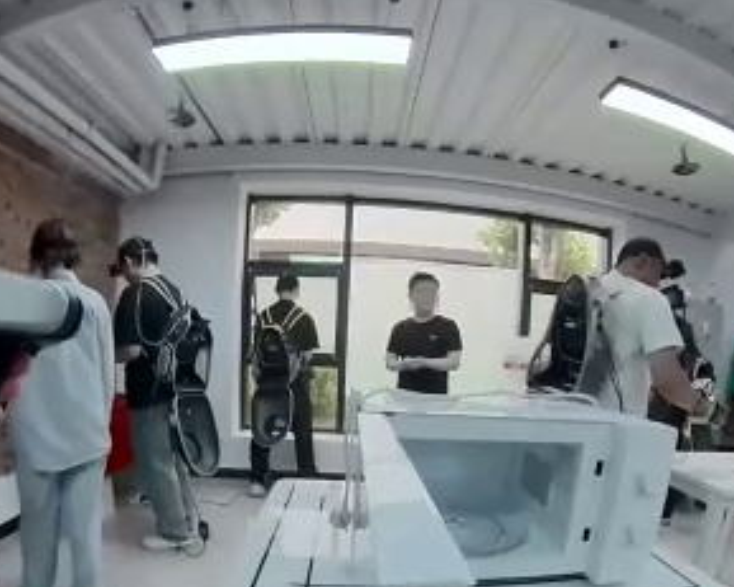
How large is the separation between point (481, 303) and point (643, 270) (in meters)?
2.290

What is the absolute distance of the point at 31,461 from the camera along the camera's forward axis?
101.3 cm

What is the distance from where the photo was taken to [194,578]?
4.908 ft

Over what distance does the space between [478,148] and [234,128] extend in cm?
201.2

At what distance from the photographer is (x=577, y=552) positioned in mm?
437

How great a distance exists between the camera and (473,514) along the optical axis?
0.625 metres

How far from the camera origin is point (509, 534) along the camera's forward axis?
524 mm

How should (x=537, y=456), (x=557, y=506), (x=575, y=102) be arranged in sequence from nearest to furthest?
(x=557, y=506) < (x=537, y=456) < (x=575, y=102)

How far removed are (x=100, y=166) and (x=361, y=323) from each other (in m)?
2.522

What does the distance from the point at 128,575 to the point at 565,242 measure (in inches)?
177.89

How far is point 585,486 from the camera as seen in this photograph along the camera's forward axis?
457 mm

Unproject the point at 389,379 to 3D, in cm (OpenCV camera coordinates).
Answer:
(21.6, 79.5, 353.0)

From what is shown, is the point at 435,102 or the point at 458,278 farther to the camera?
the point at 458,278

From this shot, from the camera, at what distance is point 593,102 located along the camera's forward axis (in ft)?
8.112

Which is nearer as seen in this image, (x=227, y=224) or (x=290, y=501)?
(x=290, y=501)

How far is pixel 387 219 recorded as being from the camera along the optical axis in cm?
375.5

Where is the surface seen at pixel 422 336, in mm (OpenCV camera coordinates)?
(374, 280, 2565)

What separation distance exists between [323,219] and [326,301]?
768mm

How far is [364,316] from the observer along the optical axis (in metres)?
3.605

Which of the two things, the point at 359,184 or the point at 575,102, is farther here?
the point at 359,184

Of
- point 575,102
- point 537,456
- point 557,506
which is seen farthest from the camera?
point 575,102

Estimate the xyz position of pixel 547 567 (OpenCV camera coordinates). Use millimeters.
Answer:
(277, 389, 438)

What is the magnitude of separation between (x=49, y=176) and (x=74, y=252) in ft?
5.924
